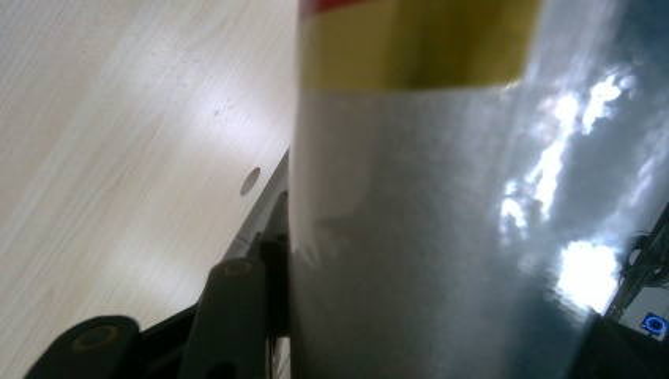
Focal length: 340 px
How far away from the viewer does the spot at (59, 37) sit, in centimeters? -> The depth is 16.2 centimeters.
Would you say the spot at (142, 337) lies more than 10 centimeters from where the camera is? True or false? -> False.
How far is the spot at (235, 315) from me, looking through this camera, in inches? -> Approximately 2.4 inches.
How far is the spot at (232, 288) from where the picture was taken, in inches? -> Its depth is about 2.7 inches.
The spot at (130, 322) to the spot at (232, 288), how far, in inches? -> ~0.7 inches
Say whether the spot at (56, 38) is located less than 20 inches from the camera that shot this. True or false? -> True.
